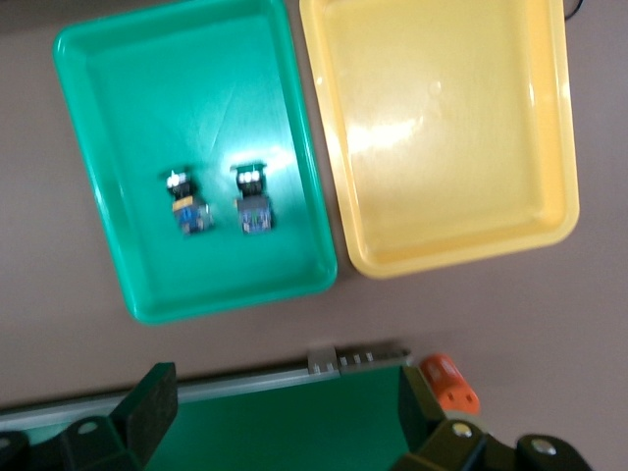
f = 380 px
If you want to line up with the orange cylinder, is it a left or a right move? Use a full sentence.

With the gripper as reference, the orange cylinder sits to the right.

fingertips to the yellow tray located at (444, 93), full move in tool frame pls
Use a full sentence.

In the end effector's own frame, reaching the yellow tray located at (444, 93) takes a move of 158 millimeters to the right, 190 millimeters up and 286 millimeters forward.

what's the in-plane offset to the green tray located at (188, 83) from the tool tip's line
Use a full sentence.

To face the green tray located at (188, 83) head-on, the hand should translate 131 millimeters to the left and 201 millimeters up.

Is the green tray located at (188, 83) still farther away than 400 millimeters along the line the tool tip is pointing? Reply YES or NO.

NO.

